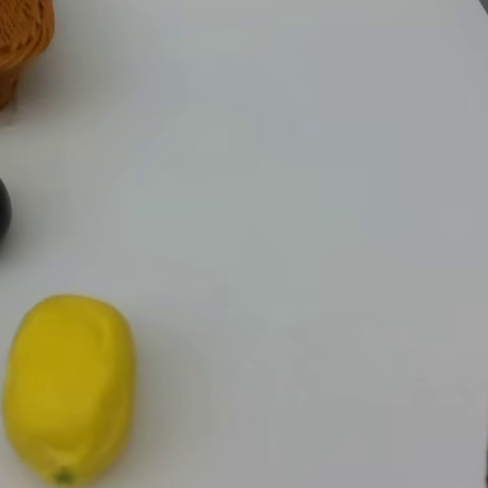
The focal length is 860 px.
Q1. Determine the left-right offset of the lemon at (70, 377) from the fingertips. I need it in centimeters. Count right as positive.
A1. -3.1

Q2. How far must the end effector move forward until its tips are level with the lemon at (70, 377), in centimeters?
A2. 20.8

